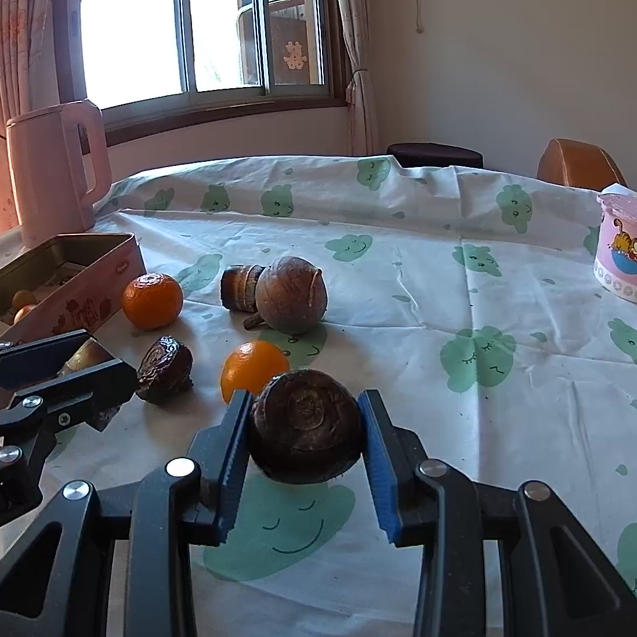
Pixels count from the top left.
Prompt: I'm curious how wide the dark round root is. Measure in cm.
Response: Around 3 cm

Prompt: camera to the dark round root distance pls
Measure in cm.
Response: Around 10 cm

